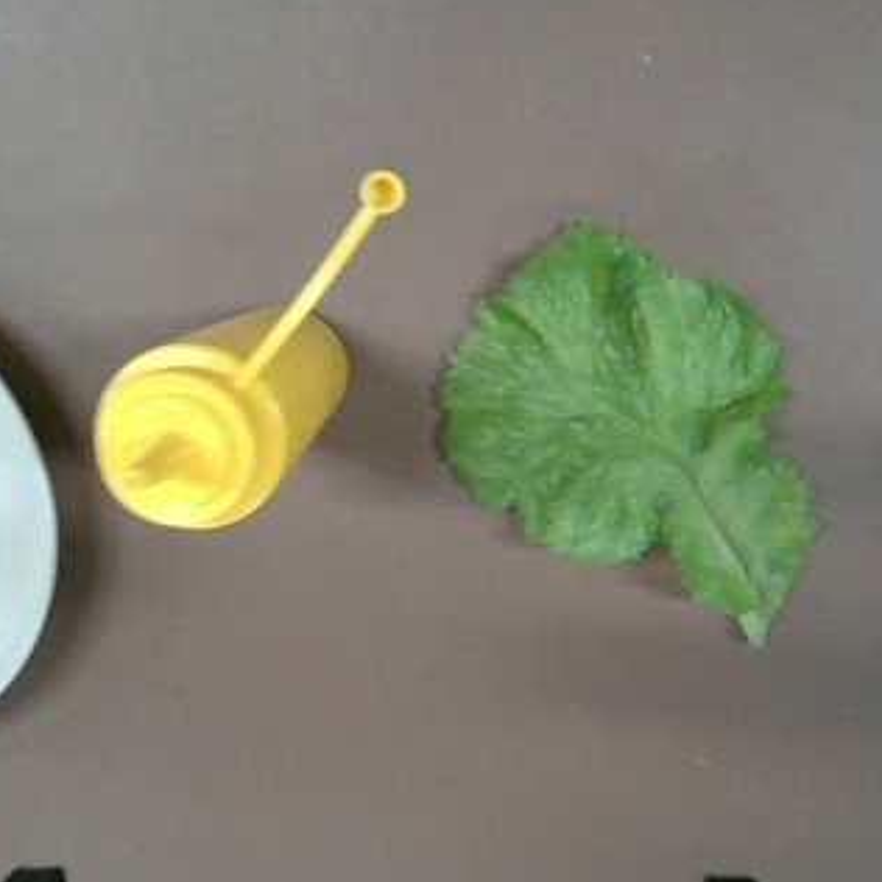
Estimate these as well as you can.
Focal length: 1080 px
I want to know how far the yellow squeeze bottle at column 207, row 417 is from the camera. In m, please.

Roughly 0.25 m

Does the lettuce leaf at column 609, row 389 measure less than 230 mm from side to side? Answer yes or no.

Yes

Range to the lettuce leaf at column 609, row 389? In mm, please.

Roughly 390 mm

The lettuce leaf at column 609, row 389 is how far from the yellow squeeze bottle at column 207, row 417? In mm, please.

Roughly 177 mm

